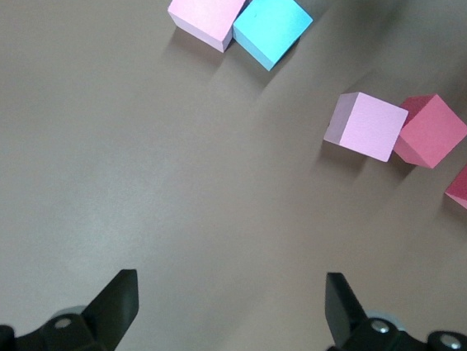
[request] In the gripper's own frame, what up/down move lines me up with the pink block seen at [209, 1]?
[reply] up by 21.5 centimeters
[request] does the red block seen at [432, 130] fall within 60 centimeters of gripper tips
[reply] yes
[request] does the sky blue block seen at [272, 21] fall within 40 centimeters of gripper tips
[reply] yes
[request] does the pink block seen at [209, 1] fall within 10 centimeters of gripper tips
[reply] no
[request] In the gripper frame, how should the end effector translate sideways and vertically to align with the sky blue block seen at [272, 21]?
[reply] right by 3.1 centimeters / up by 19.6 centimeters
